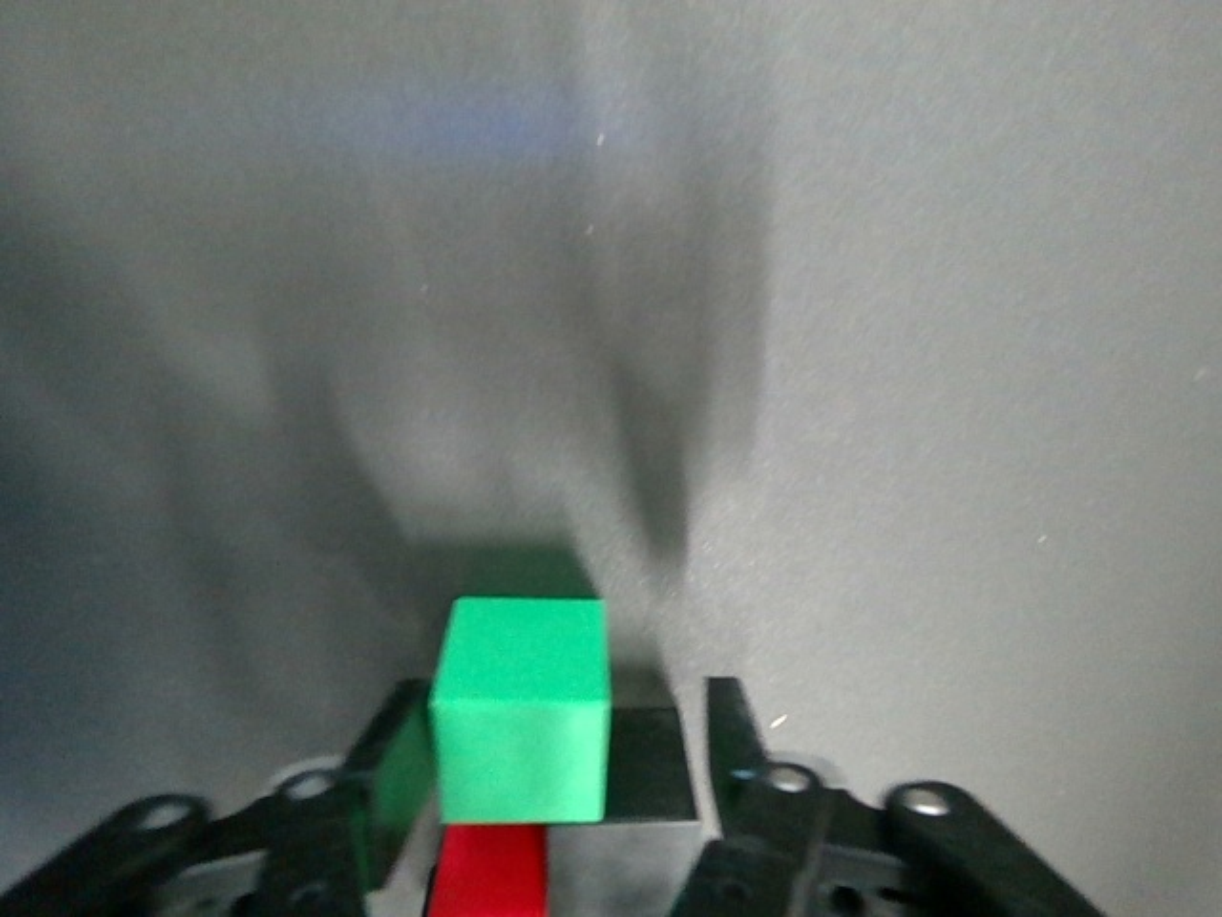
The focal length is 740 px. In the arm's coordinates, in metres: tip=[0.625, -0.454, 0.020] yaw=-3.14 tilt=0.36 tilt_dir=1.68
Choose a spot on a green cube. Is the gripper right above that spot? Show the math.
Green cube: at (522, 707)
Where the gripper would land: (570, 746)
Offset right in the image ≈ -0.007 m
Offset up in the image ≈ 0.032 m
Image right, in the arm's axes = (cos(yaw), sin(yaw)) = (cos(-3.14), sin(-3.14)) = (-1.000, -0.002)
Image up, in the arm's axes = (-sin(yaw), cos(yaw)) = (0.002, -1.000)
Move = offset right * image right + offset up * image up = -0.007 * (-1.000, -0.002) + 0.032 * (0.002, -1.000) = (0.007, -0.032) m
New position = tip + move = (0.625, -0.454) + (0.007, -0.032) = (0.632, -0.486) m
Length of the move = sqrt(0.007^2 + (-0.032)^2) = 0.033 m
Lined up (within 0.02 m)? 0.033 >= 0.02, so no
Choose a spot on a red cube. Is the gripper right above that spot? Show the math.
Red cube: at (493, 874)
Where the gripper would land: (570, 746)
Offset right in the image ≈ -0.015 m
Offset up in the image ≈ -0.006 m
Image right, in the arm's axes = (cos(yaw), sin(yaw)) = (cos(-3.14), sin(-3.14)) = (-1.000, -0.002)
Image up, in the arm's axes = (-sin(yaw), cos(yaw)) = (0.002, -1.000)
Move = offset right * image right + offset up * image up = -0.015 * (-1.000, -0.002) + (-0.006) * (0.002, -1.000) = (0.015, 0.006) m
New position = tip + move = (0.625, -0.454) + (0.015, 0.006) = (0.640, -0.448) m
Length of the move = sqrt(0.015^2 + 0.006^2) = 0.016 m
Lined up (within 0.02 m)? 0.016 < 0.02, so yes
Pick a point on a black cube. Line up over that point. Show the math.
Black cube: at (638, 765)
Where the gripper would land: (570, 746)
Offset right in the image ≈ 0.014 m
Offset up in the image ≈ 0.001 m
Image right, in the arm's axes = (cos(yaw), sin(yaw)) = (cos(-3.14), sin(-3.14)) = (-1.000, -0.002)
Image up, in the arm's axes = (-sin(yaw), cos(yaw)) = (0.002, -1.000)
Move = offset right * image right + offset up * image up = 0.014 * (-1.000, -0.002) + 0.001 * (0.002, -1.000) = (-0.014, -0.001) m
New position = tip + move = (0.625, -0.454) + (-0.014, -0.001) = (0.611, -0.455) m
Length of the move = sqrt((-0.014)^2 + (-0.001)^2) = 0.014 m
Lined up already (within 0.02 m)? 0.014 < 0.02, so yes
